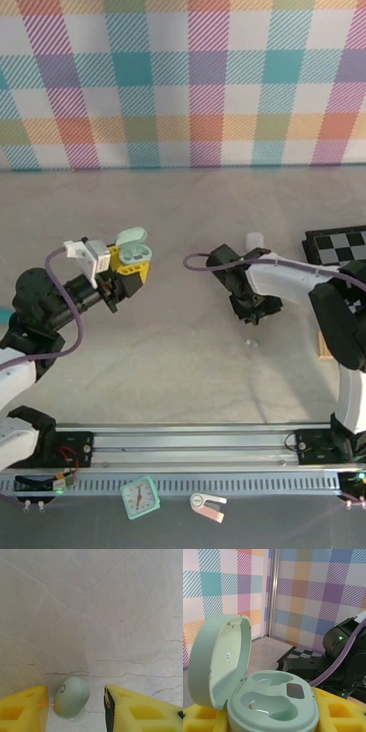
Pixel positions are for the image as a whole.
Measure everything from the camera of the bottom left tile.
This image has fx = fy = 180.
- Determine how far the end effector tips are from the pale green earbud @ column 71, row 697. Roughly is fine.
- 4mm.
